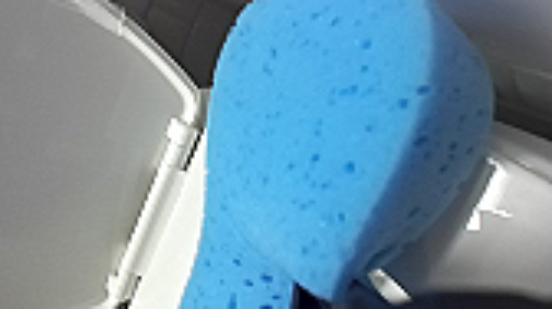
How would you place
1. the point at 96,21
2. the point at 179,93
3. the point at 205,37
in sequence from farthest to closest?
the point at 205,37
the point at 179,93
the point at 96,21

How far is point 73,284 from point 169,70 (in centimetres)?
24.2

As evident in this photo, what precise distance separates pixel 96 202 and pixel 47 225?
45mm

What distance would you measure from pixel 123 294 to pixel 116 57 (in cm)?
24.4

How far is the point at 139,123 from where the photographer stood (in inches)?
10.45

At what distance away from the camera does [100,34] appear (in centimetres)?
22.2

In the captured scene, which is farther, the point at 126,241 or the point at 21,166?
the point at 126,241

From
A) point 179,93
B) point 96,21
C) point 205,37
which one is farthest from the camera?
point 205,37

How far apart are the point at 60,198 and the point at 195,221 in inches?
4.84

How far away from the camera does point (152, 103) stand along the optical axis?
10.39 inches

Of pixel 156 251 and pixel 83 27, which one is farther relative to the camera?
pixel 156 251

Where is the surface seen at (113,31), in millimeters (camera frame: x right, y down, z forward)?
(-120, -97, 221)

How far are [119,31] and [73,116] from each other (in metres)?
0.08

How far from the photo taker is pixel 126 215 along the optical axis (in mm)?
293

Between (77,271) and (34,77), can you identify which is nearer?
(34,77)

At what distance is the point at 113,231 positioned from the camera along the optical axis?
29.4cm

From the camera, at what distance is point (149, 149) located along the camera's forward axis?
0.914 ft

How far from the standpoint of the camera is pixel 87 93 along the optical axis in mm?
236

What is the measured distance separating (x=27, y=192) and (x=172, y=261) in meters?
0.14

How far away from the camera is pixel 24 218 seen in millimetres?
251

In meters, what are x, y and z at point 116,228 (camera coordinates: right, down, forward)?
(-0.156, 0.073, 0.294)

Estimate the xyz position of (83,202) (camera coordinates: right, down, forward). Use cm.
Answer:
(-17.4, 4.3, 26.9)

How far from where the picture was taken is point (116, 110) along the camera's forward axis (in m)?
0.25
